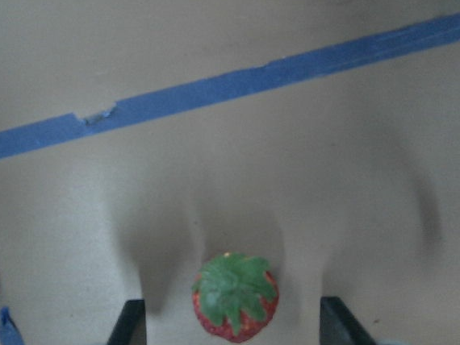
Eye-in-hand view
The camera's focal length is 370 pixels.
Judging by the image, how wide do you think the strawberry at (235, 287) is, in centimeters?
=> Approx. 3.0 cm
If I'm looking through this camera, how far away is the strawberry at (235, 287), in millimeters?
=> Approx. 128 mm
